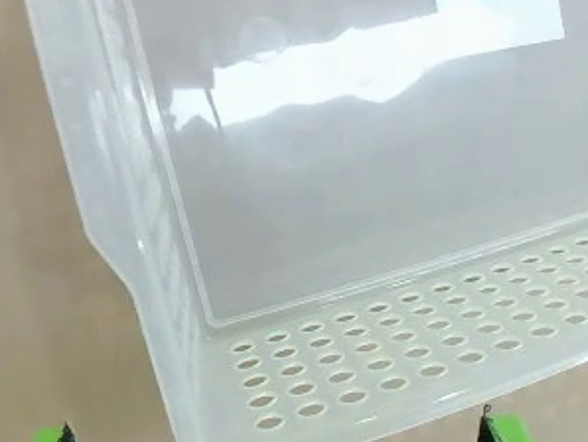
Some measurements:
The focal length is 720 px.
closest to lens, the point at (581,312) or the point at (553,435)	the point at (581,312)
closest to lens, the point at (575,387) or the point at (328,85)	the point at (328,85)
closest to lens, the point at (350,407) or the point at (358,344)	the point at (350,407)
lens-to-point at (304,241) distance	24.6 centimeters
line length the point at (328,85) to the point at (358,344)	8.6 centimeters
